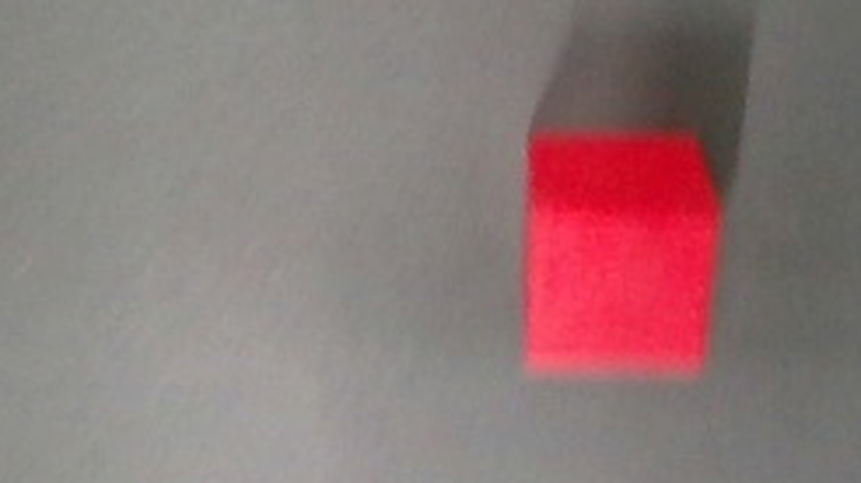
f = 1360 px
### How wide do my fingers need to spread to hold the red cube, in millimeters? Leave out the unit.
35

